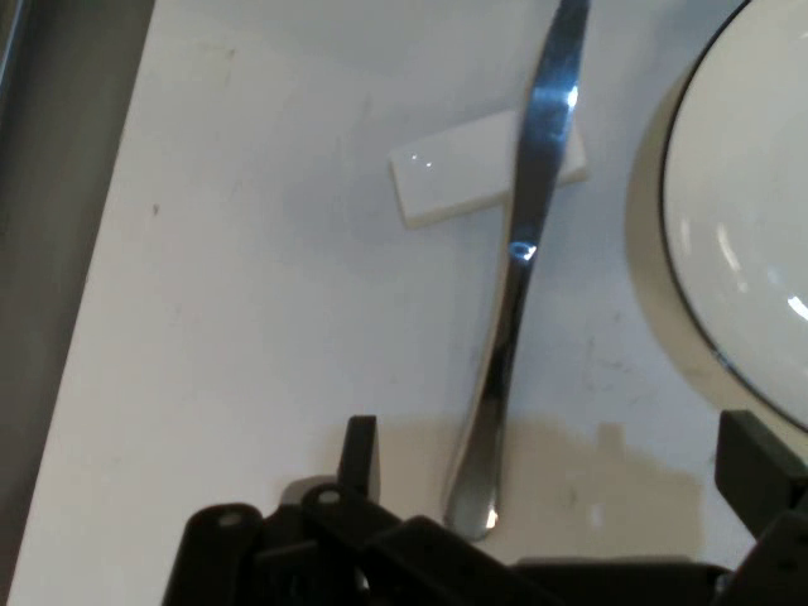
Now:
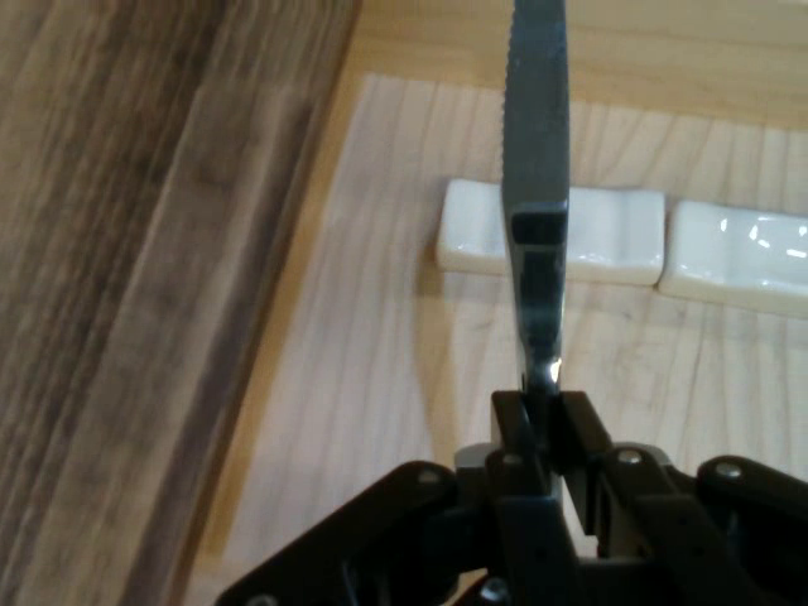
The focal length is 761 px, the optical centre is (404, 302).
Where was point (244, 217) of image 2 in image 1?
out of view
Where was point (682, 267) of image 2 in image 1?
out of view
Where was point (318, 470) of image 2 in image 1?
out of view
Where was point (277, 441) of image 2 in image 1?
out of view
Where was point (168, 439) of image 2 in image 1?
out of view
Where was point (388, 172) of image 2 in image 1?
out of view
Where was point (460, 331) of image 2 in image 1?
out of view
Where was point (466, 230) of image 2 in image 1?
out of view
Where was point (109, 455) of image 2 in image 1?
out of view
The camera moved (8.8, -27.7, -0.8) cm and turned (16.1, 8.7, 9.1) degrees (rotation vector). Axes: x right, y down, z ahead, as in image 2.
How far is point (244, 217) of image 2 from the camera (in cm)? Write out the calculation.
In image 1: out of view, so can't triangulate
Depth: about 28.1 cm
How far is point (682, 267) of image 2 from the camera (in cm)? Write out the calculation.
In image 1: out of view, so can't triangulate
Depth: about 35.1 cm
